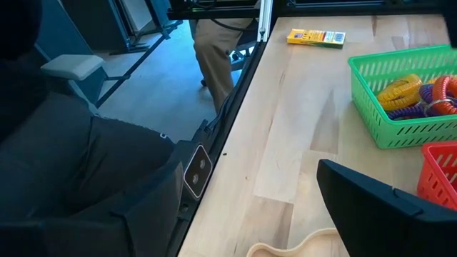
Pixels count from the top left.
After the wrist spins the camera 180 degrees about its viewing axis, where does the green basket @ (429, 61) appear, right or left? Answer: left
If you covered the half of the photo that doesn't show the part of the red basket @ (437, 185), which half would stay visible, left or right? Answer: right
